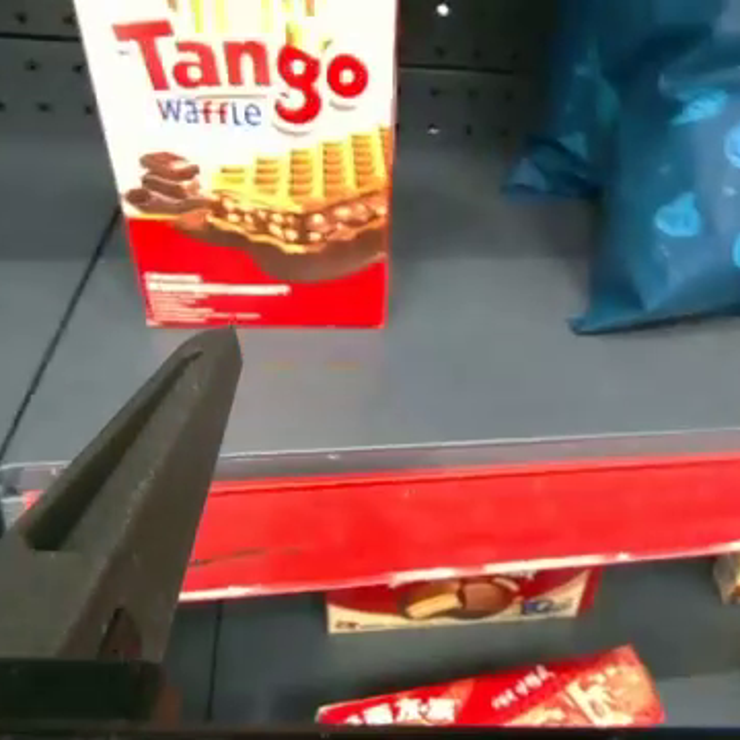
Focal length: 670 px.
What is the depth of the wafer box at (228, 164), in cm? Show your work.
Real size ~ 9.7 cm
Edge pixels: (112, 164), (391, 164)
Apparent size = 391 - 112 = 279 px
Depth = focal length * real size / apparent size = 670 * 9.7 / 279 = 23.3 cm
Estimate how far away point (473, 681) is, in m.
0.48
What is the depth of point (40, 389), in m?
0.23
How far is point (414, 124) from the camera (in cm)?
46.2
